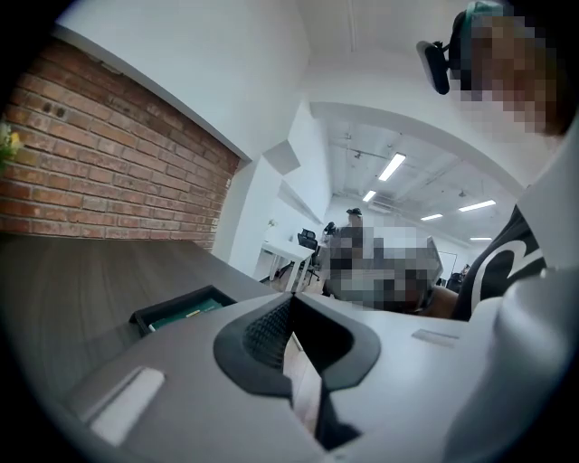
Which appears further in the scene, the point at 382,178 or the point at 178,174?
the point at 382,178

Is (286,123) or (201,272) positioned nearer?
(201,272)

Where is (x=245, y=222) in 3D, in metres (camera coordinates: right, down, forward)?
(-0.326, -0.048, 0.947)

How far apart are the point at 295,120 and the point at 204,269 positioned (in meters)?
1.063

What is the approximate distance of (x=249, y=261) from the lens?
3.684 ft

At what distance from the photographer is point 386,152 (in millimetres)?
2242

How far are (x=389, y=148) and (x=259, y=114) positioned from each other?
2.685 metres

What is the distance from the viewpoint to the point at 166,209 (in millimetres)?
558

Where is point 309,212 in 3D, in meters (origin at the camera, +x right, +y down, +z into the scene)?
(0.425, -0.379, 3.062)

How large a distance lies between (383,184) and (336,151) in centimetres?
201.7

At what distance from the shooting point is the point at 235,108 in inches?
22.52

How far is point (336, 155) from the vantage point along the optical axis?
3020 mm

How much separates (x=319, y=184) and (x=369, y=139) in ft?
4.435

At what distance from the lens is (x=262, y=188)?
3.286 ft

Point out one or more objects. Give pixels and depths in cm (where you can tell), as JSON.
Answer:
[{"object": "packet", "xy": [185, 313], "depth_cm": 22.7}, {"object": "container", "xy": [153, 311]}]

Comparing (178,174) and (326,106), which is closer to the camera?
(178,174)

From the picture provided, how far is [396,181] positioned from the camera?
315.2 cm

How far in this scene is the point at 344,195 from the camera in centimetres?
467.8
